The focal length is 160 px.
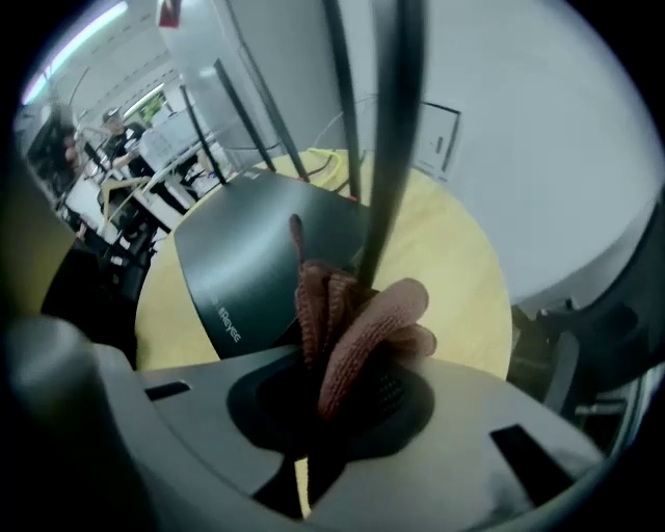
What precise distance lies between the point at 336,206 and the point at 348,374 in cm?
13.9

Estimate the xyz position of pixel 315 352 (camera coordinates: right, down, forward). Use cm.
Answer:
(-1.0, 5.0, 8.0)

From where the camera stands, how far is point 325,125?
581 mm

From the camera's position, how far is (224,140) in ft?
1.79

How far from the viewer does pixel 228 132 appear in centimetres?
48.0

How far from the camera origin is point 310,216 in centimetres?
14.9

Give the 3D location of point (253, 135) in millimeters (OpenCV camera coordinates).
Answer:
(-122, -193, 181)

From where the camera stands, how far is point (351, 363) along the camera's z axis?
70 mm

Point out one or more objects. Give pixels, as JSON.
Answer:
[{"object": "antenna", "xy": [381, 156]}, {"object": "red-brown cloth", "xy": [353, 311]}]

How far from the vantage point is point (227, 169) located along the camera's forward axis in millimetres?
1873

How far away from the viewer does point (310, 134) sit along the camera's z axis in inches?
21.61

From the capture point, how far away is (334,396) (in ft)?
0.22
